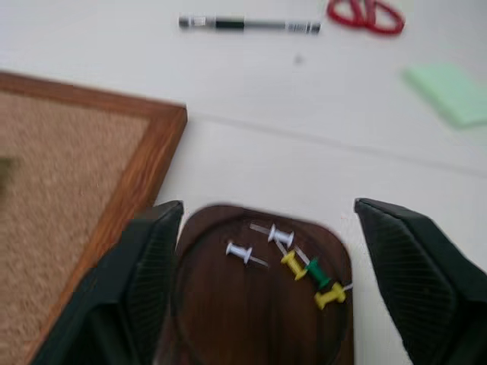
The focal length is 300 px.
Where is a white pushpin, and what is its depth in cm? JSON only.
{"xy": [276, 235], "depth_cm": 15.9}
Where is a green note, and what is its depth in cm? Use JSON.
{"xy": [444, 84], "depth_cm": 28.4}
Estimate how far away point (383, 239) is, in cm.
8.5
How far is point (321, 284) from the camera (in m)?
0.146
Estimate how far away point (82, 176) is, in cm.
16.6
